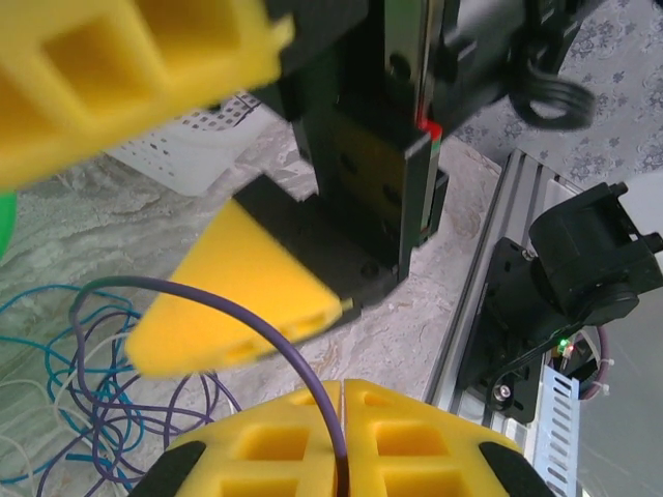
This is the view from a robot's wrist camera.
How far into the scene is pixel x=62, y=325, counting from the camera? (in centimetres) 25.8 cm
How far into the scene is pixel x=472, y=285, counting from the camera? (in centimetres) 41.0 cm
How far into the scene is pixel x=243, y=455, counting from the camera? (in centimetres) 6.4 cm
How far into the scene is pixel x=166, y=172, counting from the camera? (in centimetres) 31.5 cm
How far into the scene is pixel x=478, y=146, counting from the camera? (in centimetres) 63.2 cm
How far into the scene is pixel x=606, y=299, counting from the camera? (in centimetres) 27.5 cm
